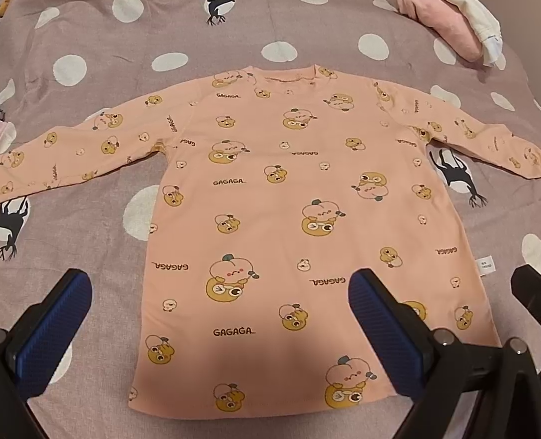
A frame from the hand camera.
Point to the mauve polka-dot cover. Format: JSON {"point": [103, 23]}
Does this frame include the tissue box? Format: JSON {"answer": false}
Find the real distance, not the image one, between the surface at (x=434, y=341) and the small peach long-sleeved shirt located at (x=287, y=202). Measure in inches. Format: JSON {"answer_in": 10.2}
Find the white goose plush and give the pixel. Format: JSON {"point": null}
